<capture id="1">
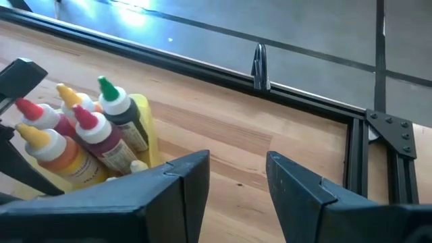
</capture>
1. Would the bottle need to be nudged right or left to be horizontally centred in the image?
right
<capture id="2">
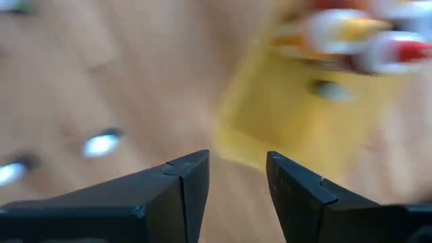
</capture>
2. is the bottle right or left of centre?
right
